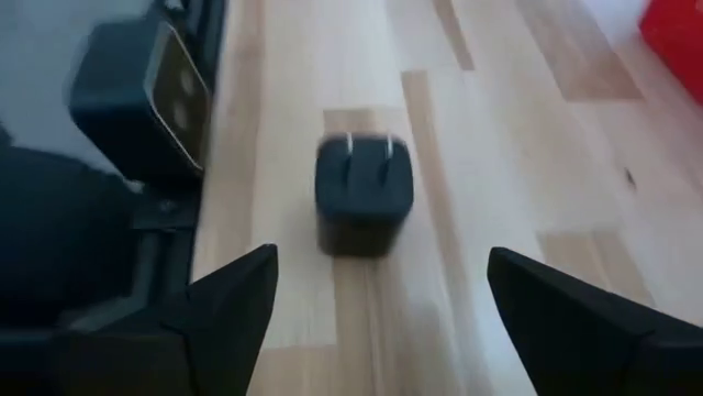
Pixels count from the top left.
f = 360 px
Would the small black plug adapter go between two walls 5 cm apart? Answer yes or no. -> yes
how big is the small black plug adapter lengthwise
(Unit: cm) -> 4.6 cm
